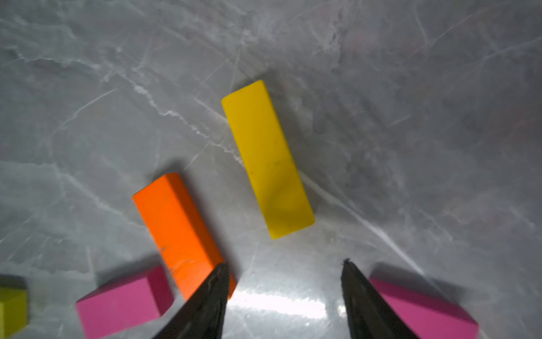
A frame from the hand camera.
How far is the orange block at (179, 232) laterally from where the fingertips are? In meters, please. 0.068 meters left
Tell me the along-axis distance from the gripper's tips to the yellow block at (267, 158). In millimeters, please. ~48 millimeters
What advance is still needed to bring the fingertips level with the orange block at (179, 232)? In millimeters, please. ~34 millimeters
